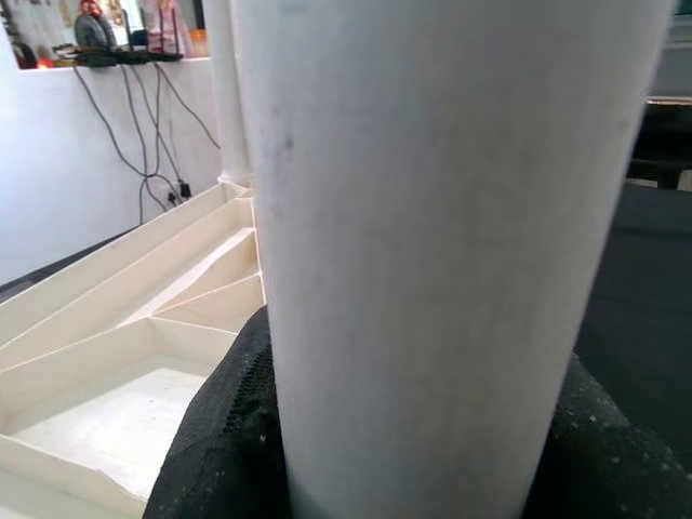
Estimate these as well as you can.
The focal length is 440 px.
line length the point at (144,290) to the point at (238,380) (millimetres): 323
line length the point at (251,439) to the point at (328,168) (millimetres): 39
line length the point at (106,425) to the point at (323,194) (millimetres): 255
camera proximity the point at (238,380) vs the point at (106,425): point at (238,380)
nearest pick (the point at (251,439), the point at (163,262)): point at (251,439)
